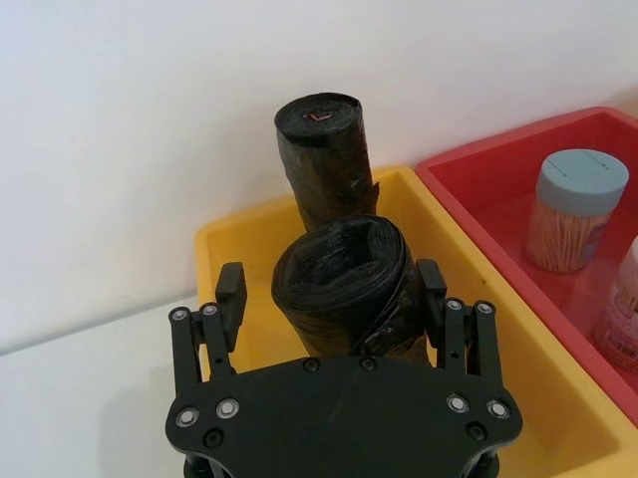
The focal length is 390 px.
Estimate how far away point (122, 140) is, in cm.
26.4
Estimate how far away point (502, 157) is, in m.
0.324
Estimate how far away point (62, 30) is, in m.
0.224
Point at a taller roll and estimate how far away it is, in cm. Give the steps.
Location: (320, 126)
Edge pixels: (285, 168), (366, 151)
Size in pixels = sqrt((366 - 285)^2 + (168 - 151)^2) = 83 px
Actual size: about 4.4 cm
Distance from the camera = focal length * actual size / size in pixels = 390 * 4.4 / 83 = 20.7 cm
